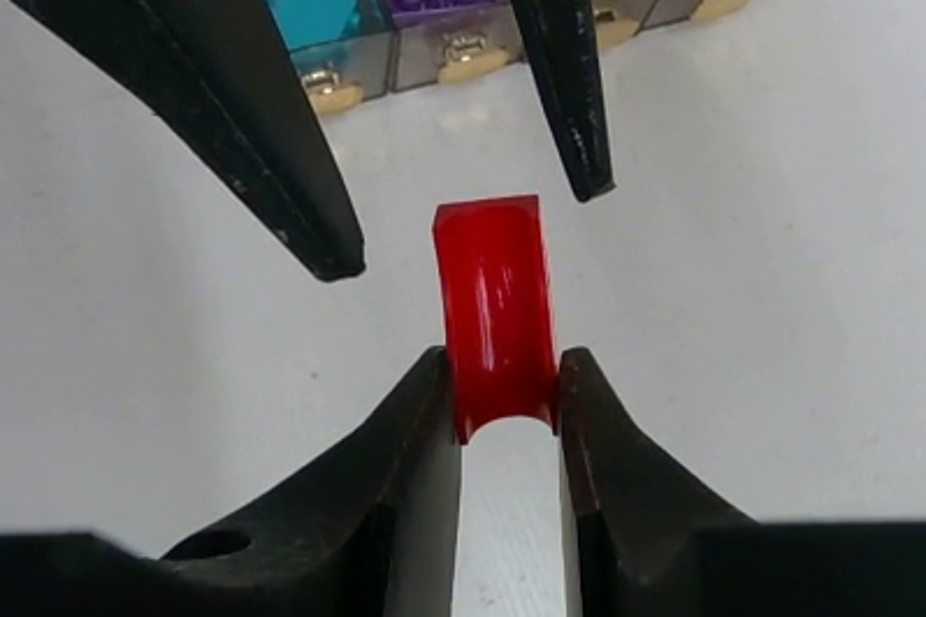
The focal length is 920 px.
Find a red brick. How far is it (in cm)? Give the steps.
Pixel: (495, 293)
Endpoints: (443, 325), (551, 312)
Size in the image = √((551 - 443)² + (325 - 312)²) = 109 px
True size ≈ 1.7 cm
Distance = focal length · true size / size in the image = 920 · 1.7 / 109 = 14.3 cm
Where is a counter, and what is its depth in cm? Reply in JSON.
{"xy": [31, 360], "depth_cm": 42.5}
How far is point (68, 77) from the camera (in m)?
0.475
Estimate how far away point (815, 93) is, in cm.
57.3
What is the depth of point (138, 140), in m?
0.471
